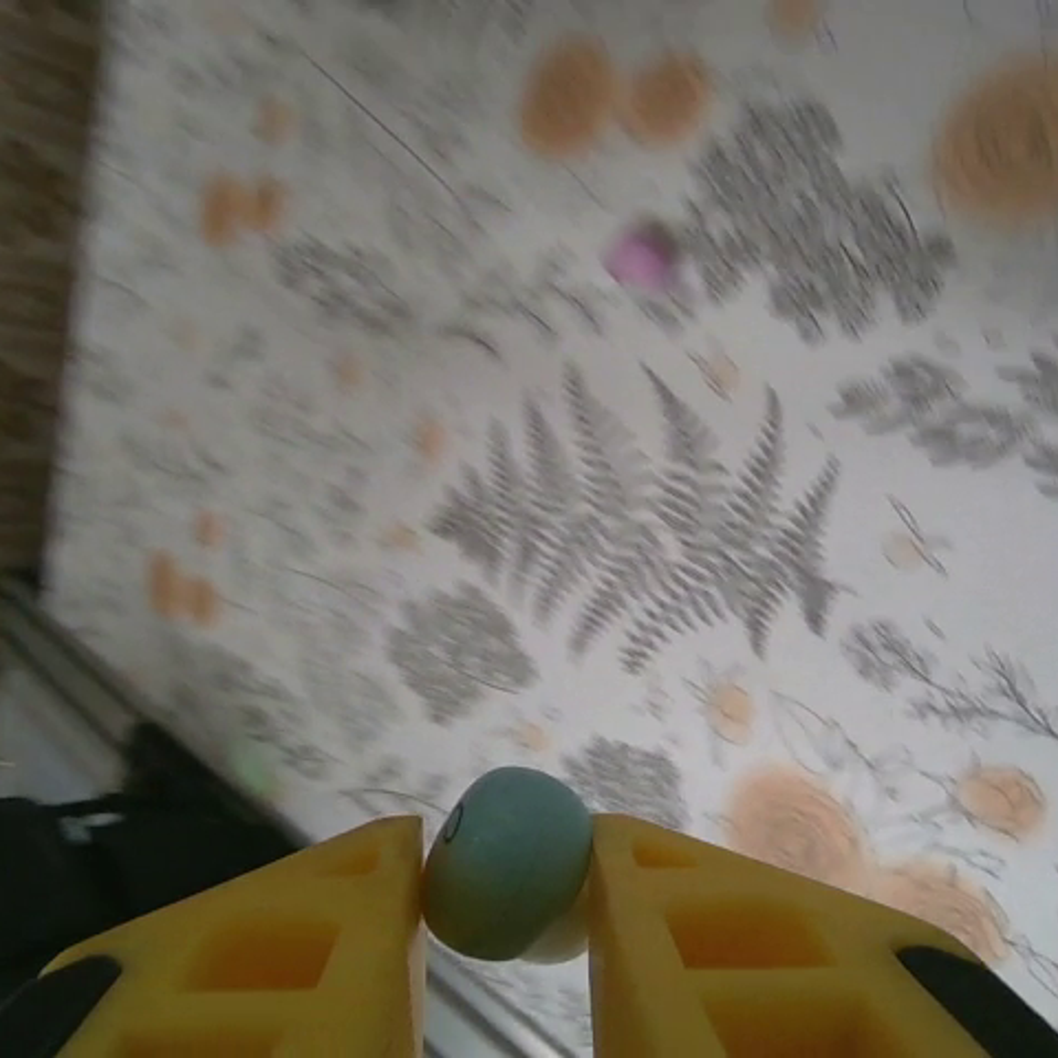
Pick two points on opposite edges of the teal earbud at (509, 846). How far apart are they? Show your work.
Physical size: about 1.8 cm
Edges: (505, 958), (512, 767)
Size in pixels = sqrt((512 - 505)^2 + (958 - 767)^2) = 191 px
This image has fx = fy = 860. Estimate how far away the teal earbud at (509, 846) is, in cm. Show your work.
Distance from the camera = focal length * physical size / size in pixels = 860 * 1.8 / 191 = 8.1 cm
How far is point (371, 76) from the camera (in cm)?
36.1
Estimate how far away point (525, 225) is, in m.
0.309
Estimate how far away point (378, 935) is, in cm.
6.6
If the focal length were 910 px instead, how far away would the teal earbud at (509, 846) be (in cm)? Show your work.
Distance from the camera = focal length * physical size / size in pixels = 910 * 1.8 / 191 = 8.6 cm
